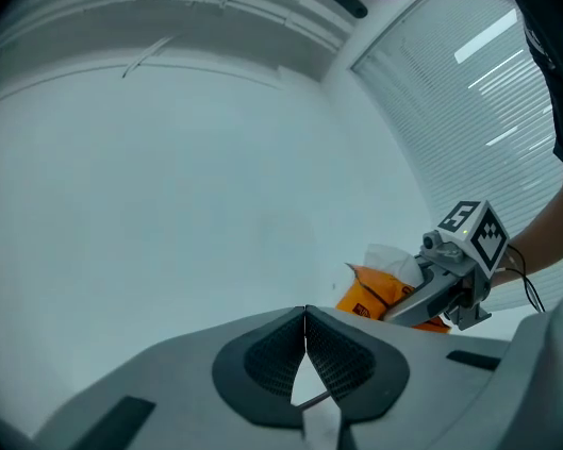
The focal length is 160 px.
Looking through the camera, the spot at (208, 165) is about 0.540 m away.
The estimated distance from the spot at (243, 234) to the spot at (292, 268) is 0.192 m.
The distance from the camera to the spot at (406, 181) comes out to 0.660 m.
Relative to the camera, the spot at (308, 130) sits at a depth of 0.837 m.
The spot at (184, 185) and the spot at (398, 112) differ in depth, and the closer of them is the spot at (184, 185).
